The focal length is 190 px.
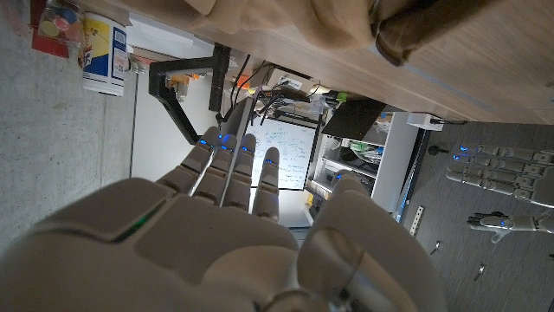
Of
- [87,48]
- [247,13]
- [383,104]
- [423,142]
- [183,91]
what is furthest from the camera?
[423,142]

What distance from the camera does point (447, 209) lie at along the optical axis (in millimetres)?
1638

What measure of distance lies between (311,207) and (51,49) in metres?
2.659

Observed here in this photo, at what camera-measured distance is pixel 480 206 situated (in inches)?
57.64

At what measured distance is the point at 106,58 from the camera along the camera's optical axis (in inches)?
23.52

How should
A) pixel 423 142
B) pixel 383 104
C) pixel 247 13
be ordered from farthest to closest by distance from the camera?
pixel 423 142, pixel 383 104, pixel 247 13

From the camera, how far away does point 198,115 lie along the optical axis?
81.20 inches

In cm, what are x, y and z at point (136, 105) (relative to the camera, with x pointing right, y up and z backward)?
(-132.2, 49.3, -185.3)

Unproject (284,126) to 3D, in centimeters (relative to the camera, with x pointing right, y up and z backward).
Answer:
(12.8, 36.5, -219.1)

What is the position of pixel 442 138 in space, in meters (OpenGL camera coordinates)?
(1.523, 0.186, -1.722)

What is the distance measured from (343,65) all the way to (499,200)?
179.1cm

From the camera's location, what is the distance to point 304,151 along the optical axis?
2396mm

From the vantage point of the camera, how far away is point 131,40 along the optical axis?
28.65 inches

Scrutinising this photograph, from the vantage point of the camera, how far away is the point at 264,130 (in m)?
2.105

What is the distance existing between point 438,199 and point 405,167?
0.351 m

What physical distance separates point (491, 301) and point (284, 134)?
81.20 inches

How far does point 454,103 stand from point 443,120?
0.313m

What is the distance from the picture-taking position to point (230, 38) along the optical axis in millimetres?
443

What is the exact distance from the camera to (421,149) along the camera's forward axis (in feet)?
5.908

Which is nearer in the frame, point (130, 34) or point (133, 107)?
point (130, 34)

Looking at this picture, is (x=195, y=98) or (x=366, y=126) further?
(x=195, y=98)

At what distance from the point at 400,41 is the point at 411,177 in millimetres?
2149
